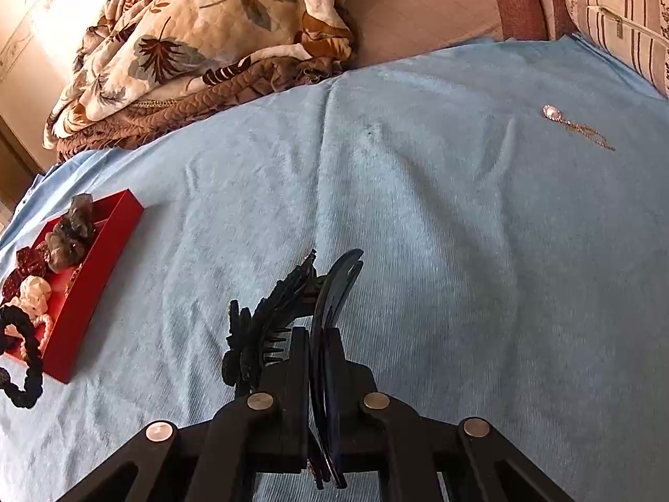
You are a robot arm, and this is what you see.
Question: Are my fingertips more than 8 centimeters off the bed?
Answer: No

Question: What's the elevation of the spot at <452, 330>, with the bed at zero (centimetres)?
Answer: It's 0.0 centimeters up.

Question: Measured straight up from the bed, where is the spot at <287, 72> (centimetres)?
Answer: Its height is 1.9 centimeters.

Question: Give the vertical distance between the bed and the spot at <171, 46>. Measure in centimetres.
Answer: Its height is 14.2 centimeters.

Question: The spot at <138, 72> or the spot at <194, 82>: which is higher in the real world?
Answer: The spot at <138, 72> is higher.

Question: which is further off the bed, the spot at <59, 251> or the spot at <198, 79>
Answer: It's the spot at <198, 79>.

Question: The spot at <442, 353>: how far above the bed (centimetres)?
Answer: Its height is 0.0 centimeters.

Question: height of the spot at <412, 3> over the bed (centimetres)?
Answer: It's 7.3 centimeters up.

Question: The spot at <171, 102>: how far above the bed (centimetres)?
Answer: Its height is 4.9 centimeters.

